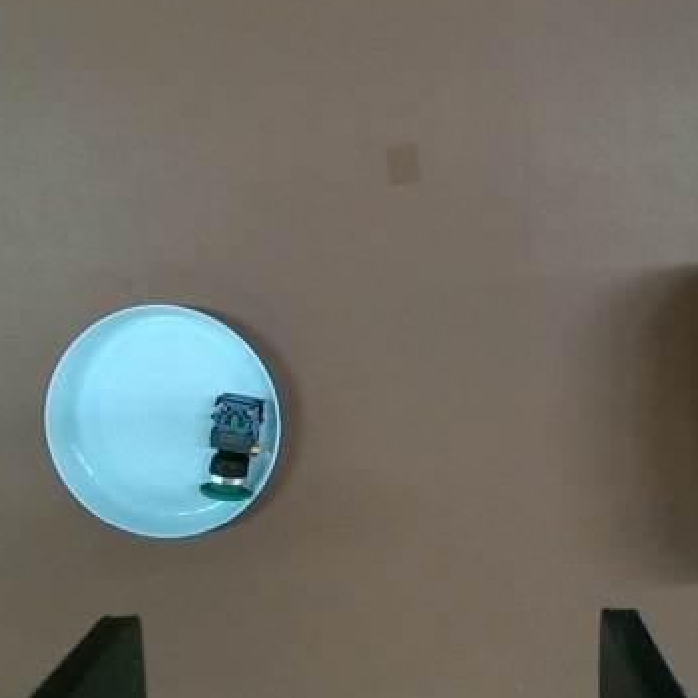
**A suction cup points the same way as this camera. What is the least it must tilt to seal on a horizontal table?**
9 degrees

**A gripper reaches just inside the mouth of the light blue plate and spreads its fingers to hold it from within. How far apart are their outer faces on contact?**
0.172 meters

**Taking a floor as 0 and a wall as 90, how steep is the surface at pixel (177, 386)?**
0 degrees

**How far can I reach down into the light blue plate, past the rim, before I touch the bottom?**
0.016 meters

